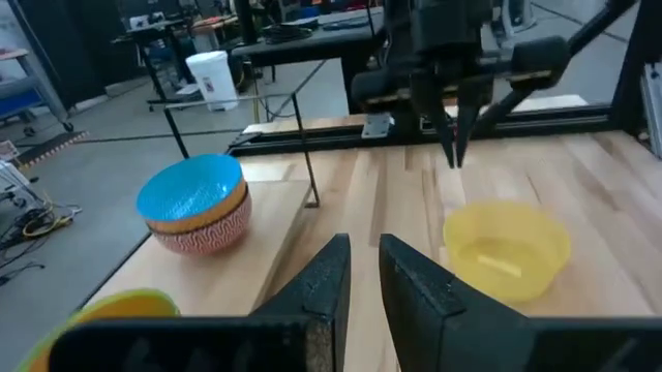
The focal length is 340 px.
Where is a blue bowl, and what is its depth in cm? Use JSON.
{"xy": [199, 181], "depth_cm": 38.9}
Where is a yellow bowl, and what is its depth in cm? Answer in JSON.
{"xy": [507, 241], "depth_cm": 38.8}
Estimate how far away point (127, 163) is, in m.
2.848
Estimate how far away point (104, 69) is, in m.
4.470
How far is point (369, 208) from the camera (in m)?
0.490
